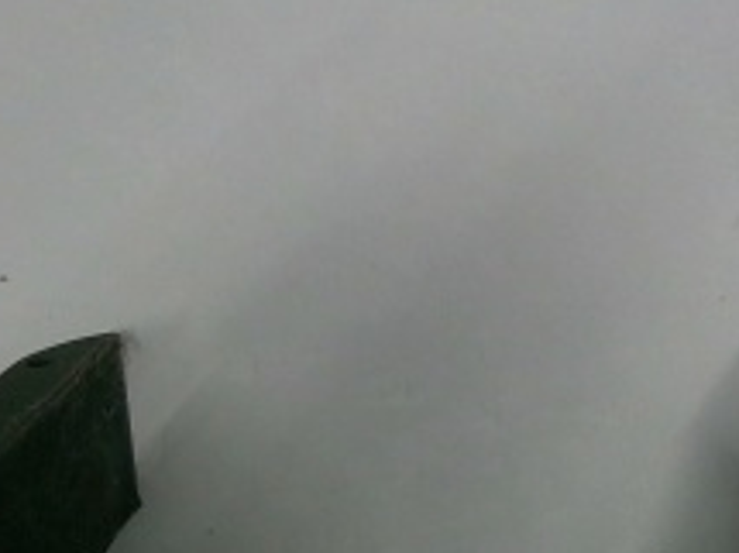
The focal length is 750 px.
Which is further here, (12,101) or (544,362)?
(12,101)

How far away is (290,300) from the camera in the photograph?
0.111 m

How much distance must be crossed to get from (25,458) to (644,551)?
2.91 inches

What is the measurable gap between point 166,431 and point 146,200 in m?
0.038

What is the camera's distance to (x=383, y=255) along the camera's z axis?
0.114 m

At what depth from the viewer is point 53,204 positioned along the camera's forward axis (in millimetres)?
120

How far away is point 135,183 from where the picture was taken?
121 mm

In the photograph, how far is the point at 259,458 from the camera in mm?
100

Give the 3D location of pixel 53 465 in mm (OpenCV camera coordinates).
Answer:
(-30, 18, 70)

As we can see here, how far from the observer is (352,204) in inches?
4.65

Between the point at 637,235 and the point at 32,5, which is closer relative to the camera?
the point at 637,235

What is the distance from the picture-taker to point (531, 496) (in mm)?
97

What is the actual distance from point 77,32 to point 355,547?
0.102 metres

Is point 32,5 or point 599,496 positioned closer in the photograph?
point 599,496

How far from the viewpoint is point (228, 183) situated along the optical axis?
0.395ft

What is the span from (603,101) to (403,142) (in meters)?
0.034

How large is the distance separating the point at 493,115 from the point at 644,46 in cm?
3.1

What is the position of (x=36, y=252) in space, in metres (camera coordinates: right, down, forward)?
(-0.051, -0.004, 0.116)

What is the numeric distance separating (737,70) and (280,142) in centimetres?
7.9

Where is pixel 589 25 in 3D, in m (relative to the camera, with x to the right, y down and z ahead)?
(0.039, -0.044, 0.133)

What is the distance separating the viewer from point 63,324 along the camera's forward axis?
110mm
